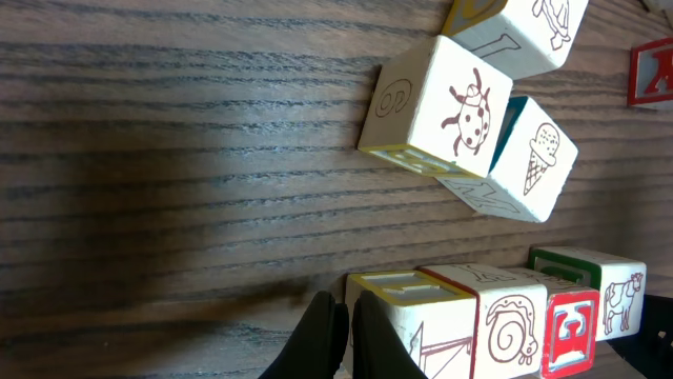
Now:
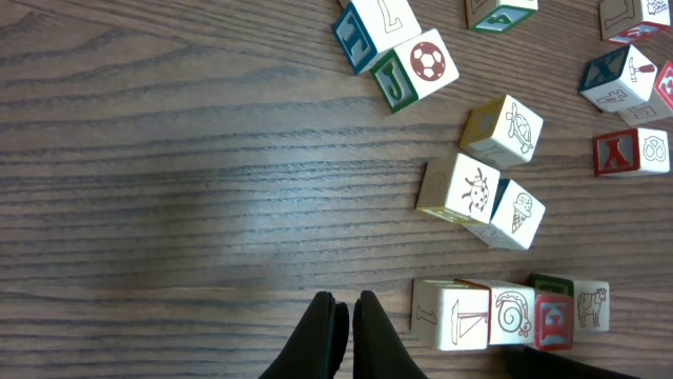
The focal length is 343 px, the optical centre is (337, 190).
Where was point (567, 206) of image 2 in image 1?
[588, 151]
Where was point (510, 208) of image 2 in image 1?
[524, 151]
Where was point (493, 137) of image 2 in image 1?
[505, 13]
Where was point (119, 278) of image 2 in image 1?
out of view
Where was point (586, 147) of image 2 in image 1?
[621, 63]
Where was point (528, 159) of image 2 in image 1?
[557, 63]
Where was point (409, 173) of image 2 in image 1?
[347, 83]
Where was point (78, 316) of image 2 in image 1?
out of view
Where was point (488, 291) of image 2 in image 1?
[475, 299]
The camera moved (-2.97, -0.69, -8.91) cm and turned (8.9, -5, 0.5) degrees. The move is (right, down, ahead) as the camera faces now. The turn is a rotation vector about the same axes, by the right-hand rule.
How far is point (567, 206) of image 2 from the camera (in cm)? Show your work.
Match in image 1: (588, 151)
Lens distortion: small
With the camera's turn undone = (588, 151) rotated by (-8.9, 5, -0.5) degrees = (635, 201)
Shift in x = 635 - 567 = 68 px
Pixels from centre = 635 - 337 = 298 px
Depth = (focal length * move right - pixels from centre * move ahead) / shift = (343 * (-2.97) - 298 * (-8.91)) / 68 = (-1018.71 - (-2655.18)) / 68 = 1636.47 / 68 = 24.1 cm
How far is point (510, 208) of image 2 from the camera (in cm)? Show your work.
Match in image 1: (524, 151)
Lens distortion: small
With the camera's turn undone = (524, 151) rotated by (-8.9, 5, -0.5) degrees = (563, 202)
Shift in x = 563 - 510 = 53 px
Pixels from centre = 563 - 337 = 226 px
Depth = (focal length * move right - pixels from centre * move ahead) / shift = (343 * (-2.97) - 226 * (-8.91)) / 53 = (-1018.71 - (-2013.66)) / 53 = 994.95 / 53 = 18.8 cm
